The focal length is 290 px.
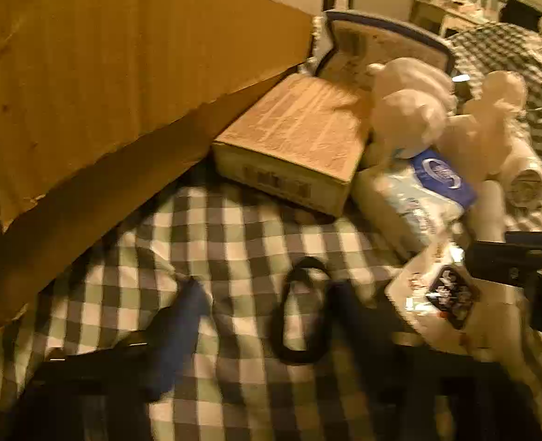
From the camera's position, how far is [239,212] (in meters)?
0.147

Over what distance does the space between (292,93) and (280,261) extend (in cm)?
11.1

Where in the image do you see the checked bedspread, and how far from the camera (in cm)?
[233,428], 8.4 cm

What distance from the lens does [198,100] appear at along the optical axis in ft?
0.322

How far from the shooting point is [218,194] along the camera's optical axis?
0.508 feet

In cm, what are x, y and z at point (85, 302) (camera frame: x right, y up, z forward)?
(-8.4, -3.8, 10.7)

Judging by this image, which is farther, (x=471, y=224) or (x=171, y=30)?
(x=471, y=224)

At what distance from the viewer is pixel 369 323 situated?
88 millimetres

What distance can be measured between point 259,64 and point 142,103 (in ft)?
0.265

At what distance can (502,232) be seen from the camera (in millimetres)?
124

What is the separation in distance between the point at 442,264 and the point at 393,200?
0.043 m

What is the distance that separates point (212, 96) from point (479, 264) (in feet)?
0.458

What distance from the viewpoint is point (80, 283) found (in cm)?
11.1

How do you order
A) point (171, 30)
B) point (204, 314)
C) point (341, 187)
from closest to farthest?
point (171, 30) → point (204, 314) → point (341, 187)

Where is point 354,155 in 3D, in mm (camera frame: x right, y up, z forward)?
(42, 32, 136)

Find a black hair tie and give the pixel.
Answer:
(301, 312)

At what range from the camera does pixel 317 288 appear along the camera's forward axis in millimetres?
121

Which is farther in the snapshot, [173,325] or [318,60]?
[318,60]

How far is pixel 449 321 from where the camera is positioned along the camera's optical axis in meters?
0.108
